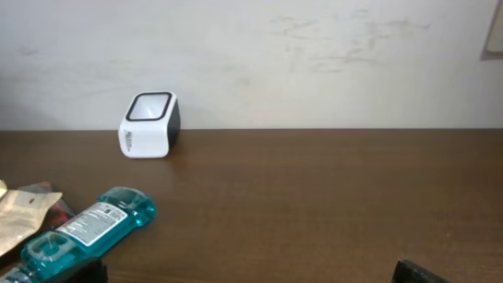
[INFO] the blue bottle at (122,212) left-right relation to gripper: Left.
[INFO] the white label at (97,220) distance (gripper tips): 29.8 centimeters.
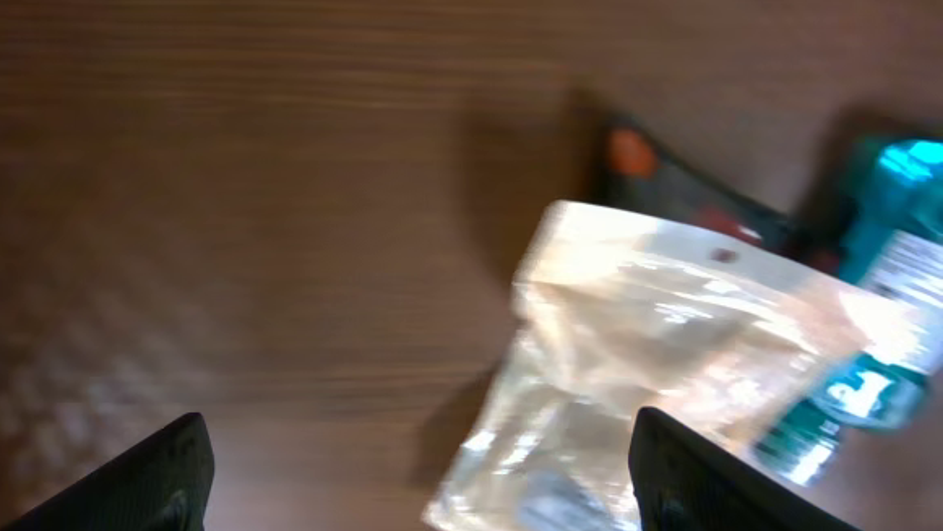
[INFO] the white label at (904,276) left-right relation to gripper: Right.
